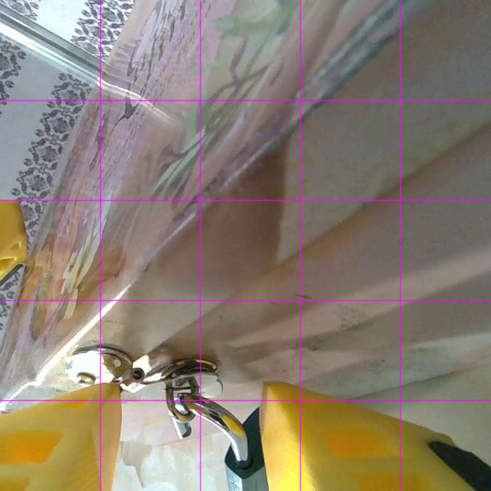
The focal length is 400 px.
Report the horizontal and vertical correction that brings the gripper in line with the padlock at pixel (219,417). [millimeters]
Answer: Right 7 mm / down 9 mm.
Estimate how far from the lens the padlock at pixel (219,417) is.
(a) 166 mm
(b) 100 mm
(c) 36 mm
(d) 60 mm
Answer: b
